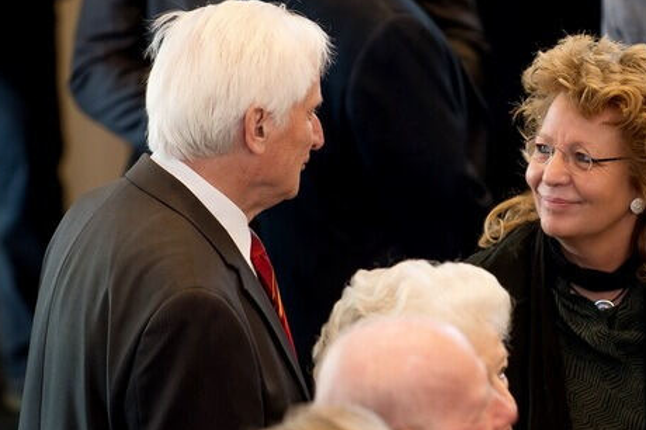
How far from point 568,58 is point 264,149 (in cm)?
80

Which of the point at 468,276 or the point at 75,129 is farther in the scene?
the point at 75,129

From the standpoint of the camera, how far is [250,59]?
22.0 ft

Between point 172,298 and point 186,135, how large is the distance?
54 centimetres

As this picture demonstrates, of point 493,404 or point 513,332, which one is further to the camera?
point 513,332

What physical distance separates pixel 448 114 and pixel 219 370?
2567mm

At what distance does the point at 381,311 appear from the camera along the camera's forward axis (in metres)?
6.45

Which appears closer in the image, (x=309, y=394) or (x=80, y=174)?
(x=309, y=394)

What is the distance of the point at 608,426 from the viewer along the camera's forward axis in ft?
23.0

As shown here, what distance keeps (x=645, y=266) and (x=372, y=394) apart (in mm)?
1687

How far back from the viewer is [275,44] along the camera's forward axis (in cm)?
675

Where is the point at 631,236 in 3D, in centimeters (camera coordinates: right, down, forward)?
(58, 4, 728)

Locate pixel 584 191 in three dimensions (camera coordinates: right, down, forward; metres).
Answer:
(0.48, -0.04, 7.10)

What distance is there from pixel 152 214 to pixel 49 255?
0.45m

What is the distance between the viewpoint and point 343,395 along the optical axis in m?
5.64

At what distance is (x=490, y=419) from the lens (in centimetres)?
581

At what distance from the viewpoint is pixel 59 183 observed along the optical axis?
43.1ft

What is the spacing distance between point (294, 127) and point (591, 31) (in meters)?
5.47

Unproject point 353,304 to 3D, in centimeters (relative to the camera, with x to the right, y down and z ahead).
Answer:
(5, 15, 652)

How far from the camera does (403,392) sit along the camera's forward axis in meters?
5.61

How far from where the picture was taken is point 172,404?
6198 mm

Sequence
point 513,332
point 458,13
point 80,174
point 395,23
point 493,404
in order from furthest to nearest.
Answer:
point 80,174, point 458,13, point 395,23, point 513,332, point 493,404

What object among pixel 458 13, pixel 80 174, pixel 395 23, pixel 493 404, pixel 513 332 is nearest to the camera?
pixel 493 404
